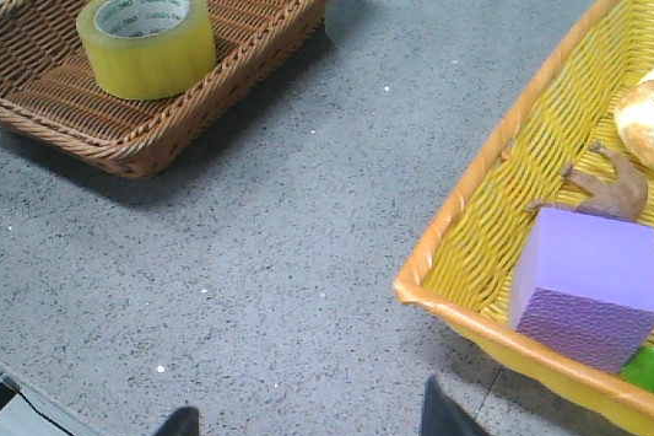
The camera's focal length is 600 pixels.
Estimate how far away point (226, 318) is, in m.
0.39
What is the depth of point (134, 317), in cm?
39.9
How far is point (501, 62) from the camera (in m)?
0.55
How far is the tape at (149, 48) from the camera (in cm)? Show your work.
Real size ~ 10.7 cm
Edges: (85, 49), (215, 49)
Apparent size = 215 - 85 = 130 px
Distance from the camera = focal length * real size / apparent size = 600 * 10.7 / 130 = 49.4 cm
